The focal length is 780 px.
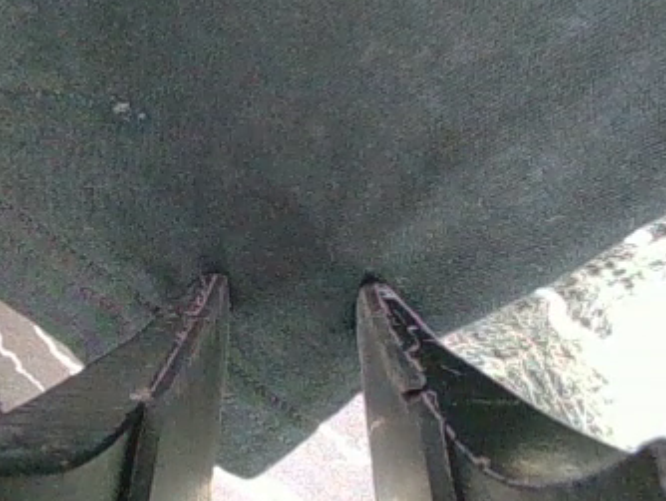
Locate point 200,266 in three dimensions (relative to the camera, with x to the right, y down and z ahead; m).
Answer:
(-0.026, 0.003, 0.152)

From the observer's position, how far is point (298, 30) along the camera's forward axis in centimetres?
11.9

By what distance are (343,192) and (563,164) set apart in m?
0.037

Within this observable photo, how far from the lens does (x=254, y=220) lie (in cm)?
14.3

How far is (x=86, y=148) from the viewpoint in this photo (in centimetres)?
13.8

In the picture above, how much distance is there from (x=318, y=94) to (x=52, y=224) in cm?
6.0

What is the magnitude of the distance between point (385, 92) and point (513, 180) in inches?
1.03

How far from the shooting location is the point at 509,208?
0.134 m

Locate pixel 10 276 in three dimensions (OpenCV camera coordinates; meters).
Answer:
(-0.066, 0.005, 0.157)

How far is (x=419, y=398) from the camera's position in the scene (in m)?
0.092

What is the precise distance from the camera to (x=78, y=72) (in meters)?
0.129

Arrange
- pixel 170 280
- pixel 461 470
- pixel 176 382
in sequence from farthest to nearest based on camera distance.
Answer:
pixel 170 280 > pixel 176 382 > pixel 461 470

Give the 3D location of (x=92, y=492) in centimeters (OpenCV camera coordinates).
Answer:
(-2.1, 2.1, 6.8)

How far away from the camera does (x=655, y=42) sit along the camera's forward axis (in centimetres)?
11.5

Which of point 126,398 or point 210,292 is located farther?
point 210,292

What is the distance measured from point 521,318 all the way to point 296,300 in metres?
0.044

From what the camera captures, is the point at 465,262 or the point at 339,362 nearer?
the point at 465,262

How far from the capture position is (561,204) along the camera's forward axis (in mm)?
133

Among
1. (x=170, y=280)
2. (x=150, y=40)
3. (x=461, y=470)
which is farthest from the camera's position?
(x=170, y=280)

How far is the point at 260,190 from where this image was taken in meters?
0.138

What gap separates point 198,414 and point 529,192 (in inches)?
2.56

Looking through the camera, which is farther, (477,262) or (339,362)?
(339,362)

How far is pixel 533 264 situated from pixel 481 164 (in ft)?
0.077
